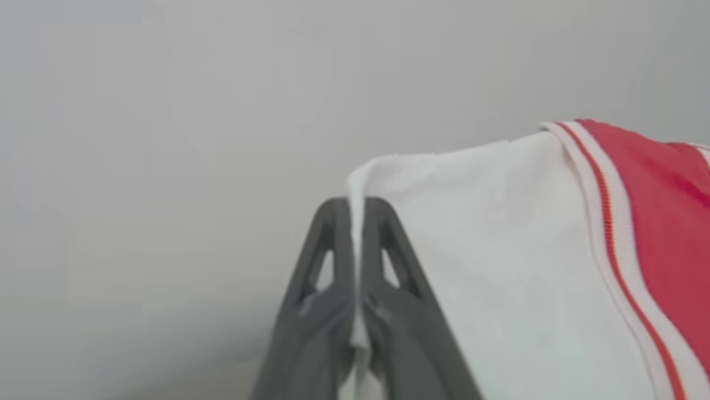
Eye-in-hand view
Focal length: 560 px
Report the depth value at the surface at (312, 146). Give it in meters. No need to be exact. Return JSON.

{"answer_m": 0.53}

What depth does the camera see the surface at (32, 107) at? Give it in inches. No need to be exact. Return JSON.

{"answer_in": 18}

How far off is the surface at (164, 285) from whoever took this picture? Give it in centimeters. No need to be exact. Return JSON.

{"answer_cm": 61}

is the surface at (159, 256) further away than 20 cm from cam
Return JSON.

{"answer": true}

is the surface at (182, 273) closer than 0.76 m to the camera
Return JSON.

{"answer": true}

